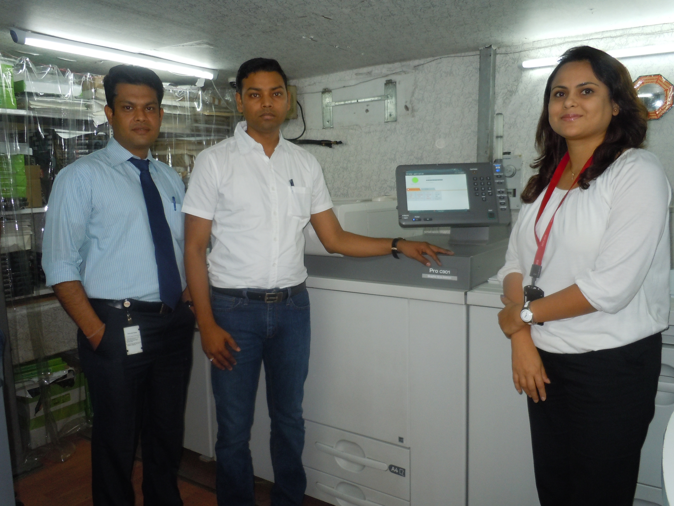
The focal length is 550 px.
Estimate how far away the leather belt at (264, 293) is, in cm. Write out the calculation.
Endpoints: (212, 290), (305, 285)
Physical size ≈ 29.8 cm
Size in pixels = √((305 - 212)² + (290 - 285)²) = 93 px
Depth = focal length · physical size / size in pixels = 550 · 29.8 / 93 = 176.2 cm
